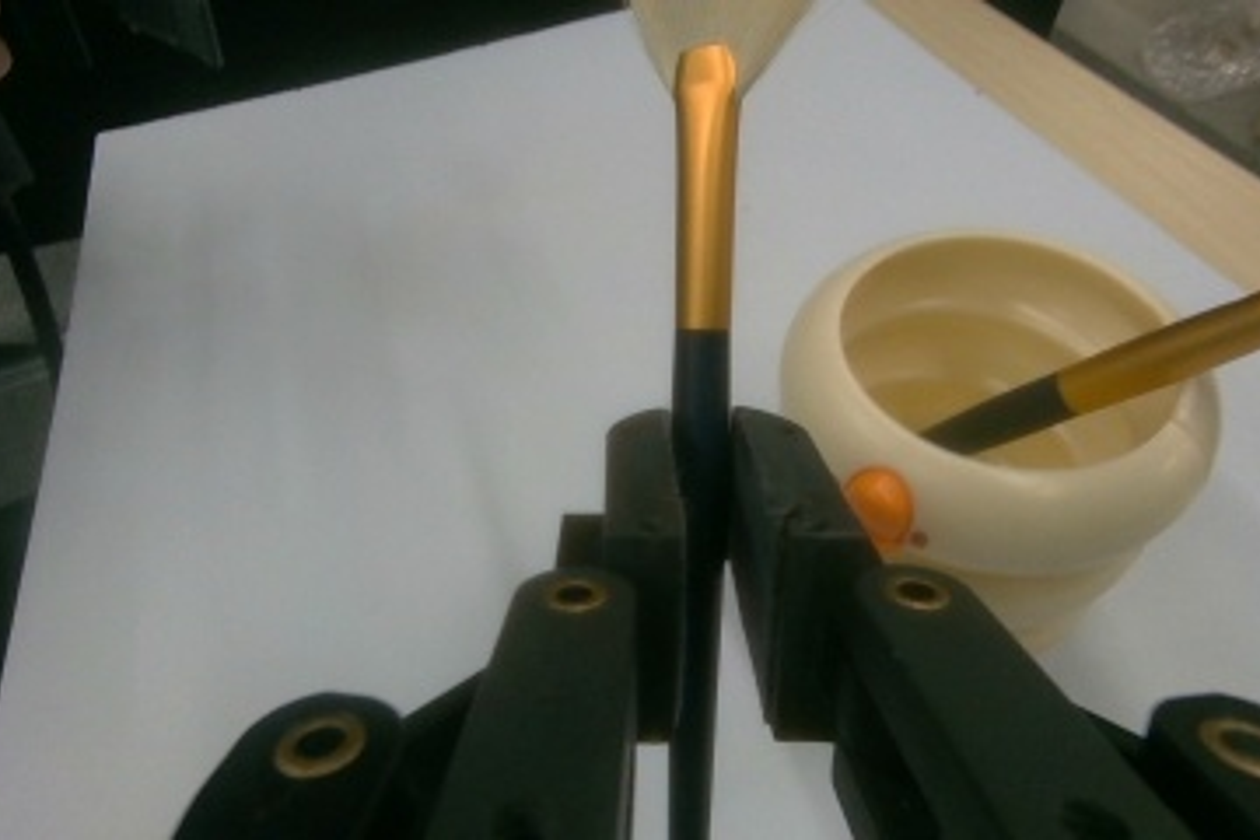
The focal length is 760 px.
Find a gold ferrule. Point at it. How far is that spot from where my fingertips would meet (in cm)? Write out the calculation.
Where the fingertips would meet: at (688, 479), depth ≈ 11.2 cm
Gold ferrule: at (705, 71), depth ≈ 7.9 cm
Forward = object depth - fingertip depth = 7.9 - 11.2 = -3.3 cm
Right of the fingertips ≈ -0.1 cm
Down from the fingertips ≈ -4.5 cm
Distance = sqrt(forward^2 + right^2 + down^2) = sqrt((-3.3)^2 + (-0.1)^2 + (-4.5)^2) = 5.6 cm
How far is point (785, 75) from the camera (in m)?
0.458
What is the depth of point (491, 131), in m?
0.445
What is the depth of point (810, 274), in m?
0.347
